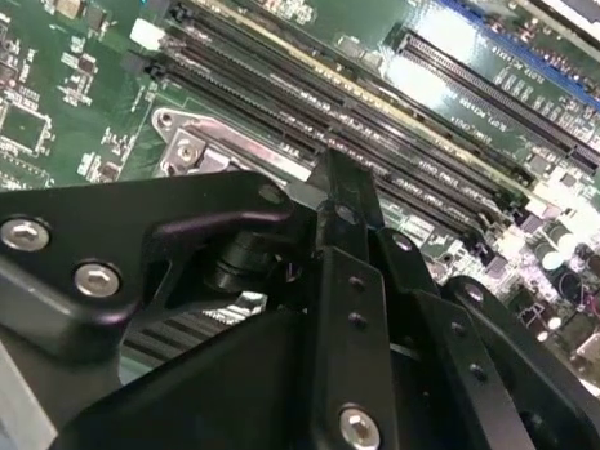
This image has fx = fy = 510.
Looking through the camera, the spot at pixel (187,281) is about 4.3in away.
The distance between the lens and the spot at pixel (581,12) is 4.2in.
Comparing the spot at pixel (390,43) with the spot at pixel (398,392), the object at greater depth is the spot at pixel (390,43).
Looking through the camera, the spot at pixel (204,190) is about 4.1in away.
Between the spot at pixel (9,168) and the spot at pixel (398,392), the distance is 7.1in.
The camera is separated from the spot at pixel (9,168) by 7.9in.
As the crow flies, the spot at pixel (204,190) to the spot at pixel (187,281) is 0.8in.
